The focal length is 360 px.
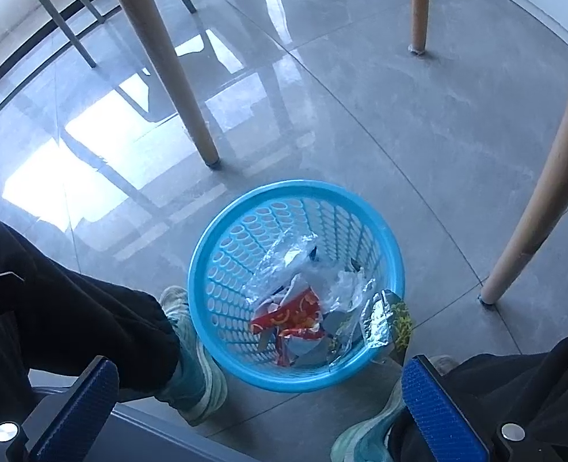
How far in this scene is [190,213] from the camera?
2.628ft

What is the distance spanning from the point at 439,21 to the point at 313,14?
0.402 metres

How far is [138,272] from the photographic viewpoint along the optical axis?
0.773 metres

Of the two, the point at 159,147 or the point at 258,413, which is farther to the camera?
the point at 159,147

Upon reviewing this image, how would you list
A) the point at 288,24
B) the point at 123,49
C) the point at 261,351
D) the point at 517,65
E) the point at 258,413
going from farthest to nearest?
the point at 123,49
the point at 288,24
the point at 517,65
the point at 258,413
the point at 261,351

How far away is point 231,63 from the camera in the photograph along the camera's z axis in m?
0.978

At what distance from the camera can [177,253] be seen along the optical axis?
768 millimetres

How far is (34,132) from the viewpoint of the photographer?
3.748 ft

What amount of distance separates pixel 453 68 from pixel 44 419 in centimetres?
103.2

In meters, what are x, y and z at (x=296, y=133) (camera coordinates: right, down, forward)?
(0.032, -0.230, 0.821)

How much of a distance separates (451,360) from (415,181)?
1.213 ft

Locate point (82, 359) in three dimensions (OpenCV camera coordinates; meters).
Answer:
(-0.244, 0.152, 0.358)

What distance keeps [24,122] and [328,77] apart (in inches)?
50.97

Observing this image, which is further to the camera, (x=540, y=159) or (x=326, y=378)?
(x=540, y=159)

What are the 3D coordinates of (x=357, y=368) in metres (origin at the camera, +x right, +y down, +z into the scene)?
(0.084, 0.152, 0.370)

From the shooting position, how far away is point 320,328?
492mm

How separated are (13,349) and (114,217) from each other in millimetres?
676

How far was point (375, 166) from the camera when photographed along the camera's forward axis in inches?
29.33

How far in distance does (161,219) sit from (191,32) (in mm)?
749

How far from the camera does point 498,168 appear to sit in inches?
26.81

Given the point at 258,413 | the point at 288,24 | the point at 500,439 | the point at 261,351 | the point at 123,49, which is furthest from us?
the point at 123,49

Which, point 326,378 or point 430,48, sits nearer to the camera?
point 326,378

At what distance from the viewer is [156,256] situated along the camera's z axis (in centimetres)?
77.8
